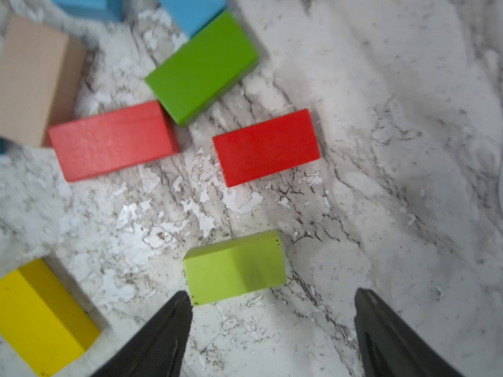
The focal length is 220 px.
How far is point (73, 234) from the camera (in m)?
0.138
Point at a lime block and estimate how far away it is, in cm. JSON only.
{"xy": [235, 267], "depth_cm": 13.5}
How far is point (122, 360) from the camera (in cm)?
6.2
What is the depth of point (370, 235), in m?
0.159
